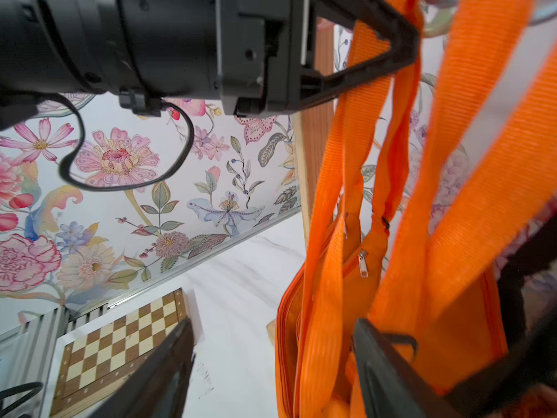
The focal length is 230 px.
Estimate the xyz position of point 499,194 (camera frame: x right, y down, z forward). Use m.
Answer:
(0.100, -0.006, 0.108)

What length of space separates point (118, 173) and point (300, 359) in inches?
20.73

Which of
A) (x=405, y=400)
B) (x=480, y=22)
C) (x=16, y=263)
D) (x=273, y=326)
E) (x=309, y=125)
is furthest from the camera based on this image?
(x=16, y=263)

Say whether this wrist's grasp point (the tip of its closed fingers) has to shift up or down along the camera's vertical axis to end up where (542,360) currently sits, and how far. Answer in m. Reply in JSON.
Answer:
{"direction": "down", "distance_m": 0.020}

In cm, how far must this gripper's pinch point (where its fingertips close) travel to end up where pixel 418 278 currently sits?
9.1

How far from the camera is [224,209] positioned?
68.0cm

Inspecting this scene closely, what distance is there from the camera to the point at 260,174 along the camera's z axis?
0.671m

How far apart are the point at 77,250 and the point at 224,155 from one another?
1.323ft

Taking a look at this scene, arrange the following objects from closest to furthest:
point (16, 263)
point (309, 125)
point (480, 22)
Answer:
point (480, 22) < point (309, 125) < point (16, 263)

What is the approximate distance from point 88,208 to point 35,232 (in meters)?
0.106

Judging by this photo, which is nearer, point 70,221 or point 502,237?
point 502,237

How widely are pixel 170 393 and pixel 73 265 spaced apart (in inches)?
25.92

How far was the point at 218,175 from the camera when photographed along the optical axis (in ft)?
2.025

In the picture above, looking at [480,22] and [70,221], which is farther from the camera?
[70,221]

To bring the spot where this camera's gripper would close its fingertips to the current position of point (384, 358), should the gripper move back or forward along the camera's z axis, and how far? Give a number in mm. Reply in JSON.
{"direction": "back", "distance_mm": 22}

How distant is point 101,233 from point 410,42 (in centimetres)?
66.5

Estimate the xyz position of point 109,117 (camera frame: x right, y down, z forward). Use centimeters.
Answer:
(-33.6, -17.0, 44.9)

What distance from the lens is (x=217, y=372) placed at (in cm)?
43.4

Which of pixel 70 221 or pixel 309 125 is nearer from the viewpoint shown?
pixel 309 125

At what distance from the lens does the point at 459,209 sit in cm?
12.3

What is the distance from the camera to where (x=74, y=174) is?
0.465 metres

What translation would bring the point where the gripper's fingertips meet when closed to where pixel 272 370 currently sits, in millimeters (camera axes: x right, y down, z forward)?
(-10, 220, 330)

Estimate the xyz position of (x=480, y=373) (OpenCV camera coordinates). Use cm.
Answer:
(11.6, 8.8, 14.1)

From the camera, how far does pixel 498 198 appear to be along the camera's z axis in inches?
4.27

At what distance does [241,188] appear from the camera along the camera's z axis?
0.667m

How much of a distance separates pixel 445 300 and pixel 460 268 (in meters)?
0.021

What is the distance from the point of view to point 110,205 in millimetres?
527
